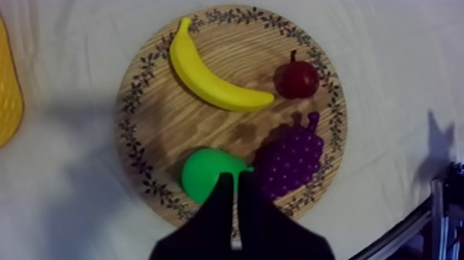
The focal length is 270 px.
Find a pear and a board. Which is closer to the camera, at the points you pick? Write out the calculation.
Pear: pixel (203, 175), depth ~ 29.8 cm
Board: pixel (169, 120), depth ~ 34.1 cm
Depths: 29.8 < 34.1
Closer to the camera: pear
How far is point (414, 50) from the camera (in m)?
0.444
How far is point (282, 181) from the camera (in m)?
0.334
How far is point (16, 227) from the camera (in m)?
0.290
